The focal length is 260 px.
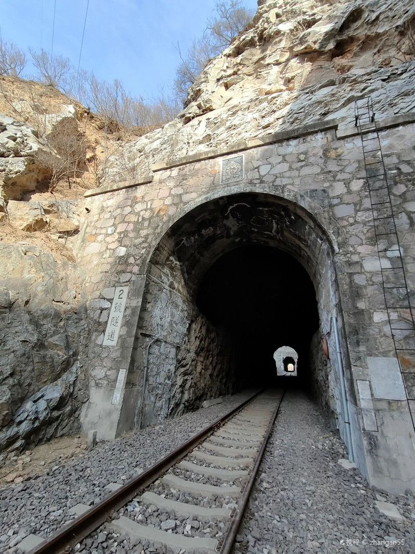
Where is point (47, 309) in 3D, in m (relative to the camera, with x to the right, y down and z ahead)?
(-2.78, 0.57, 4.59)

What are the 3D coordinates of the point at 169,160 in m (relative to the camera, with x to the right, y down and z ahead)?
(-0.87, -2.66, 6.02)

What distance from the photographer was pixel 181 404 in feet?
19.4

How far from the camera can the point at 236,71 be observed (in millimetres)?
8023

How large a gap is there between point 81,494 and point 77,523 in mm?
653

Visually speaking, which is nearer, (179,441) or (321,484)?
(321,484)

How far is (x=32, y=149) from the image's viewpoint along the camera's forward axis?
6301 mm

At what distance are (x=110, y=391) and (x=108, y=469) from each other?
4.72ft

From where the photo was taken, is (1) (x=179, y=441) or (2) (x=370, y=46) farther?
(2) (x=370, y=46)

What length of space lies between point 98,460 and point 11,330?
7.43 ft

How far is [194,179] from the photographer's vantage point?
5562mm

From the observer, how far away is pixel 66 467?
10.6 feet

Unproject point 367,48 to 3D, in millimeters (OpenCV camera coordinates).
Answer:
(3664, -5255, 6047)

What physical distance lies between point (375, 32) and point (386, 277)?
6.12m

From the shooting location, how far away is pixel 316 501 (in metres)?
2.60

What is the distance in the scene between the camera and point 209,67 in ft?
28.9

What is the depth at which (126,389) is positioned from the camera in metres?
4.38

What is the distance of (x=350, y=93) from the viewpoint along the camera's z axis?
5230mm

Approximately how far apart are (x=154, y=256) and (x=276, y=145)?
3.20m

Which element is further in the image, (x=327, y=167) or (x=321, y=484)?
(x=327, y=167)

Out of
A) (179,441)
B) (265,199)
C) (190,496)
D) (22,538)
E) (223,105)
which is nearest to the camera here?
(22,538)

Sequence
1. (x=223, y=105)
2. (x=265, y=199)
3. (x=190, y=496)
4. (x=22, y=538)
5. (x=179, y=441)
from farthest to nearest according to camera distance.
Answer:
(x=223, y=105) → (x=265, y=199) → (x=179, y=441) → (x=190, y=496) → (x=22, y=538)

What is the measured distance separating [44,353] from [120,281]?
1.75 metres
